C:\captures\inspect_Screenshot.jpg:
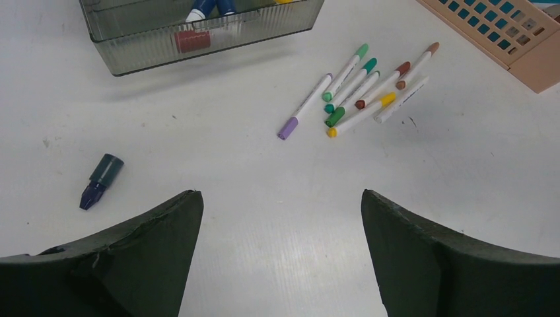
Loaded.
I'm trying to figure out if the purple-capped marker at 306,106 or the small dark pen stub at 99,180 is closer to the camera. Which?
the small dark pen stub
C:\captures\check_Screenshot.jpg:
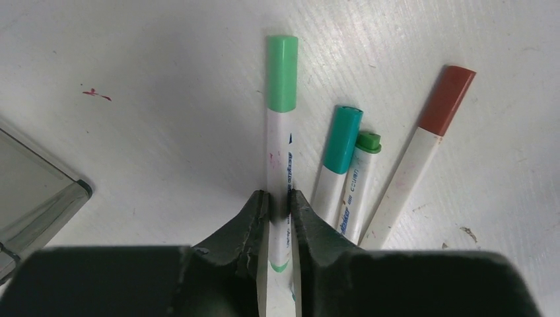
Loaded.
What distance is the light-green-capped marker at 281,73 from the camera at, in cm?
roughly 12.2 cm
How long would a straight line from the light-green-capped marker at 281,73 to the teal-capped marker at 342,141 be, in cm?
roughly 4.2 cm
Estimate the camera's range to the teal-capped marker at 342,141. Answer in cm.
roughly 13.4 cm
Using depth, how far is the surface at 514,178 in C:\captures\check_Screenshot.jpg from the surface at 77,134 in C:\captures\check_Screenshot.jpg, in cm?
roughly 22.9 cm
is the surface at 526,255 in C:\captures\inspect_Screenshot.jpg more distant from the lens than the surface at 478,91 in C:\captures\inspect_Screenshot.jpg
no
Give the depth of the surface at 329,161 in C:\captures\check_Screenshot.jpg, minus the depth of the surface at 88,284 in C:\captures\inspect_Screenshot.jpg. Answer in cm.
7.7 cm
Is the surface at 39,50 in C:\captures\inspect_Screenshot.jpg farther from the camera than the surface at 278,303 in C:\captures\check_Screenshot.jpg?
yes
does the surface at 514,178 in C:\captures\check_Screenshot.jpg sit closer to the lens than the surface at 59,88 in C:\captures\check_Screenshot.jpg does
no
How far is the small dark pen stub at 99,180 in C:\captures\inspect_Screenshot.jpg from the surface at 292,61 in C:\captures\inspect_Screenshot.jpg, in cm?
roughly 28.0 cm
